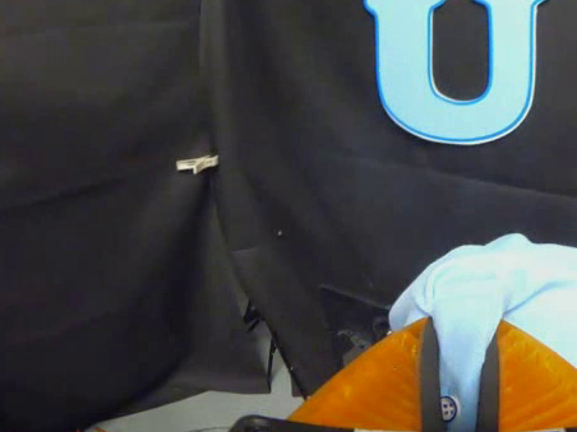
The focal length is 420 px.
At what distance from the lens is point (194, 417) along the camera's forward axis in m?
1.349

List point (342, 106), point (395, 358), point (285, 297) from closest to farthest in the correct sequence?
point (395, 358)
point (342, 106)
point (285, 297)

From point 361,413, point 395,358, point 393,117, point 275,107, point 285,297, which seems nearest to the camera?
point 361,413

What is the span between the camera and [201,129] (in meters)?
1.065

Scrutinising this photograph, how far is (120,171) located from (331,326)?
70.5 cm

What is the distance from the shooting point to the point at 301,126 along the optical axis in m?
0.892

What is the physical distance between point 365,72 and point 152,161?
60.1 cm

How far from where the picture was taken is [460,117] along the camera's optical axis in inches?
24.24

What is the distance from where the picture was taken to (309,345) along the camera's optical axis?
1254 millimetres

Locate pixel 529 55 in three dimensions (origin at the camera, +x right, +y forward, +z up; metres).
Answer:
(0.336, 0.489, 0.270)

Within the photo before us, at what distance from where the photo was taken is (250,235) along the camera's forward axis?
115.5 centimetres

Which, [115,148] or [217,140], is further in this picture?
[217,140]

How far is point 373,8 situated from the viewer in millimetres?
657

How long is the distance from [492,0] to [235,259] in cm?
99.0

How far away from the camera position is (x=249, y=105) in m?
0.990

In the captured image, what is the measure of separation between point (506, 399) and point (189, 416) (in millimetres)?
1570

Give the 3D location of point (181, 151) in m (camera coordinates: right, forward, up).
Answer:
(-0.286, 1.061, 0.175)

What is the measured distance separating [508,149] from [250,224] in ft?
2.406

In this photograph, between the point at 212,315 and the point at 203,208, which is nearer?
the point at 203,208

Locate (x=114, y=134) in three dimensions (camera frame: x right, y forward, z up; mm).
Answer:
(-444, 948, 194)

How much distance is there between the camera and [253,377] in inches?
55.94

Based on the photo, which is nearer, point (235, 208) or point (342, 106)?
point (342, 106)

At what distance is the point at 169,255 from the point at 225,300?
26.2cm
